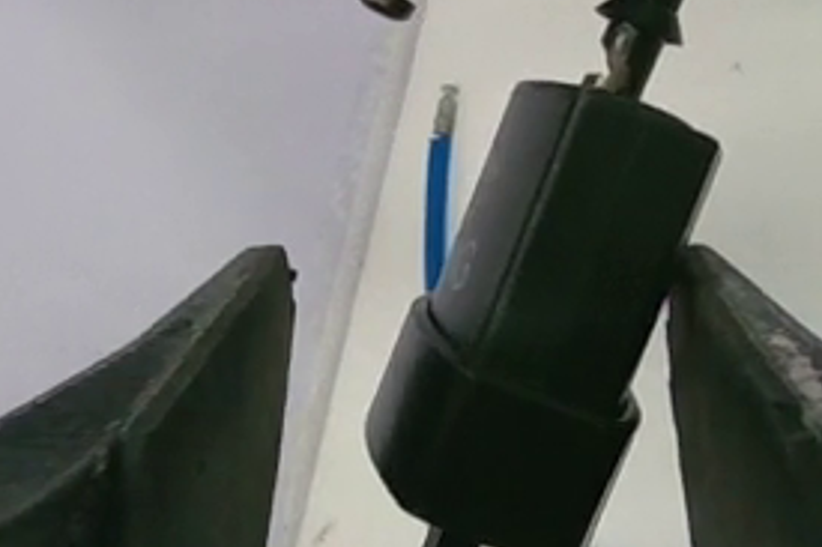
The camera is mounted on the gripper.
### How far back from the lens is the black cylindrical lock?
The depth is 13.7 centimeters.

### open gripper how much for the black cylindrical lock?
Best guess: 2.7 centimeters.

### Quick question, how long is the black cylindrical lock?
5.5 centimeters end to end.

